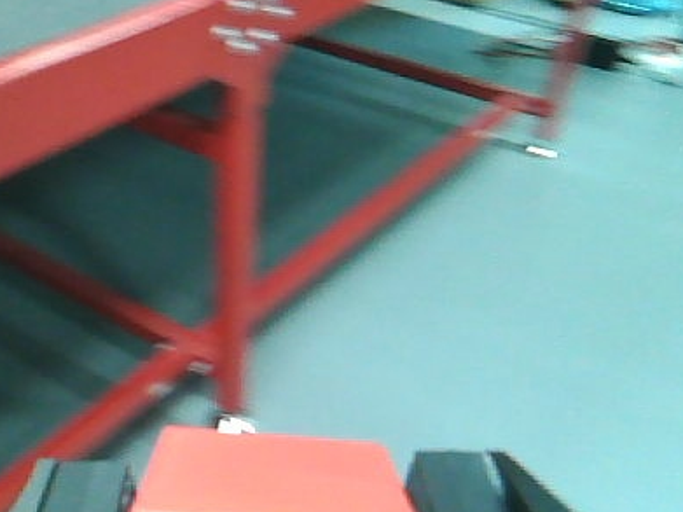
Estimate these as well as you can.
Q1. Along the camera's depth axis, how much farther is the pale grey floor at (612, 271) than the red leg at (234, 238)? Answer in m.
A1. 0.71 meters.

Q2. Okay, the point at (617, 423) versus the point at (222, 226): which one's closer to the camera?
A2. The point at (222, 226).

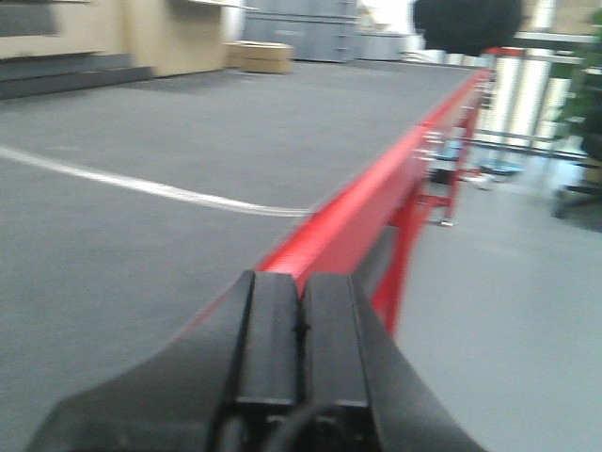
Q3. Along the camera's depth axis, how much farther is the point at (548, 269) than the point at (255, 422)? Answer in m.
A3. 2.32 meters.

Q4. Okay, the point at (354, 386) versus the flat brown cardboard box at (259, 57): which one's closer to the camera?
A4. The point at (354, 386).

